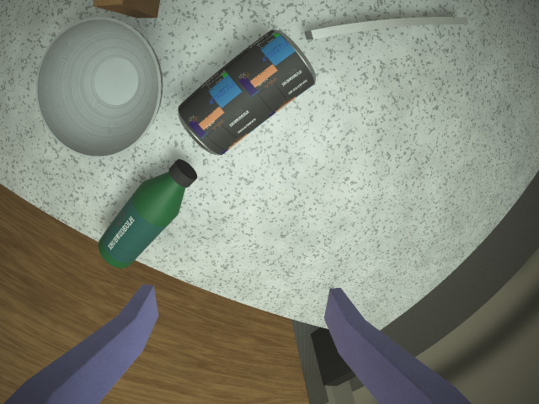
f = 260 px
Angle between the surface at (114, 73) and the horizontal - 0°
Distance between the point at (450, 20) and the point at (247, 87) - 27.0 centimeters
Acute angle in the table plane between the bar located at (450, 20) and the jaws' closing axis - 19°
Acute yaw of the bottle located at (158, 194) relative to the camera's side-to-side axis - 42°
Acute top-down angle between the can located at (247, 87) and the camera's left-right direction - 37°
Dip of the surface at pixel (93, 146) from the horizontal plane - 73°
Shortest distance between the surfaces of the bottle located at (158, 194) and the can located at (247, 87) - 3.9 centimeters
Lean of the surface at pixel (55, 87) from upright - 26°
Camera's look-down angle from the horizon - 56°
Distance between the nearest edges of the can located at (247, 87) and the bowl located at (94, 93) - 1.8 centimeters
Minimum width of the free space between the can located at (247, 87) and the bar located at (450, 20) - 2.5 centimeters
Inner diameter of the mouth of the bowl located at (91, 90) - 12.9 centimeters
